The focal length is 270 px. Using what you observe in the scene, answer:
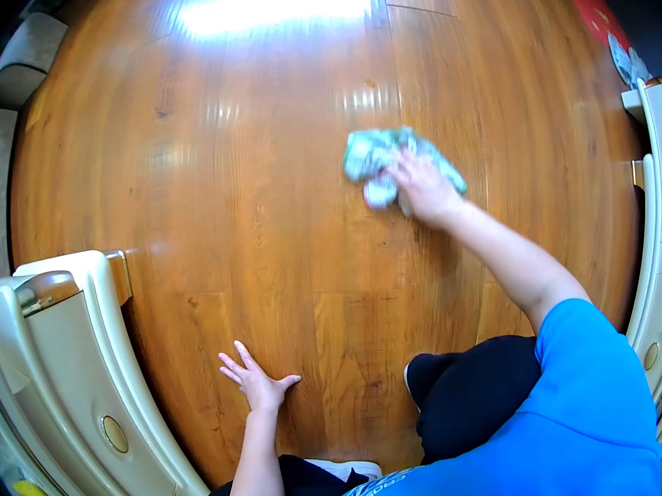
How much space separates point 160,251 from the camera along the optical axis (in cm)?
45.9

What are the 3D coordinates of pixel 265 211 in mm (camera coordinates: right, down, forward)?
(-112, -63, 447)

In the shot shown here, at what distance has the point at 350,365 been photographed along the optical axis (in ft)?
1.604

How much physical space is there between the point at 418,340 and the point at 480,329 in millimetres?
146

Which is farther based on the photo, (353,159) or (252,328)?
(252,328)

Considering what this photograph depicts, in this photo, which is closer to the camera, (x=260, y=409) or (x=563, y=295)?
(x=563, y=295)

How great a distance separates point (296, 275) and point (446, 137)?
1.219 feet

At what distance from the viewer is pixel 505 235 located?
0.991 feet

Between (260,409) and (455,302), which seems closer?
(260,409)

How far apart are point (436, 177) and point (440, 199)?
0.042m

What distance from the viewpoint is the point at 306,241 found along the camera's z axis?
0.455 metres

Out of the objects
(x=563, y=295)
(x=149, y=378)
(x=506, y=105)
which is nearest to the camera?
(x=563, y=295)

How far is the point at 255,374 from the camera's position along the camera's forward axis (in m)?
0.435

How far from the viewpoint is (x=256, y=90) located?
423 mm

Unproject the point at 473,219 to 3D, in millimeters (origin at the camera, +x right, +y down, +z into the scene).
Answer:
(201, -43, 340)

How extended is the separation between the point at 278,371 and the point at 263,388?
3.02 inches

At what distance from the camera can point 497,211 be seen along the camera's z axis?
0.453 m

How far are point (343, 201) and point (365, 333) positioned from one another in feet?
0.798

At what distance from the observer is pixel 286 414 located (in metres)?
0.502

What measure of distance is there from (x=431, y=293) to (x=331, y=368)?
0.242 metres

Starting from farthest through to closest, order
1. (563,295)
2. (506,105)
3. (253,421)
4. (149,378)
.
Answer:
(149,378) > (506,105) > (253,421) > (563,295)

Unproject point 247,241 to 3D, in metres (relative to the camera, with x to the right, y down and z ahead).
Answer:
(-0.147, -0.012, 0.455)

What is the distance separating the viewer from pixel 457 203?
36.2cm
